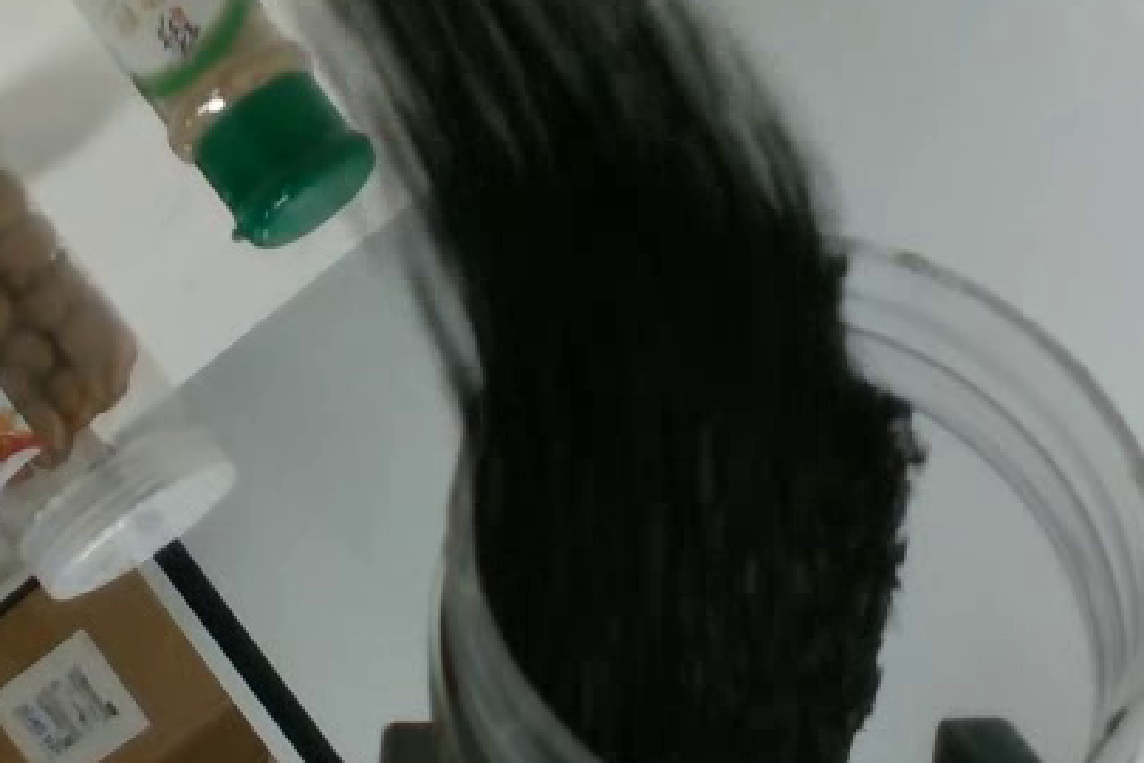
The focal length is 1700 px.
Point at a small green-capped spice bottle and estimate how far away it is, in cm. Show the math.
Position in the image: (207, 55)
Edges: (138, 88), (259, 0)
Apparent size = sqrt((259 - 138)^2 + (88 - 0)^2) = 150 px
Real size: about 3.3 cm
Depth = focal length * real size / apparent size = 1700 * 3.3 / 150 = 37.4 cm
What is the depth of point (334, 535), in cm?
106.9
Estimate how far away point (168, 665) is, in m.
1.339
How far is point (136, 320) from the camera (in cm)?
71.3
